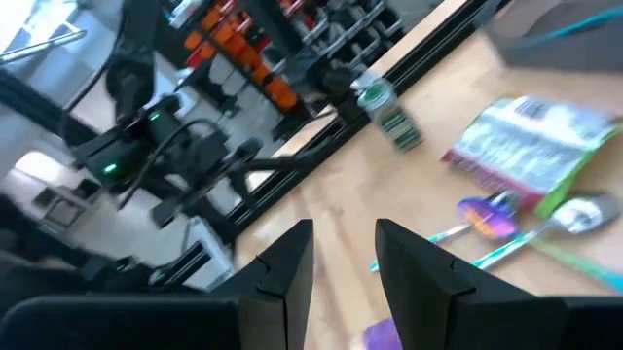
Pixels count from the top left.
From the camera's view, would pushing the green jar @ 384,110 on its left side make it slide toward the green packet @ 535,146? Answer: Yes
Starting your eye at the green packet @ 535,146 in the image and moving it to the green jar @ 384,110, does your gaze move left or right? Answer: Left
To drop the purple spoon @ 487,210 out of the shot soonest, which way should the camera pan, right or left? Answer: Left
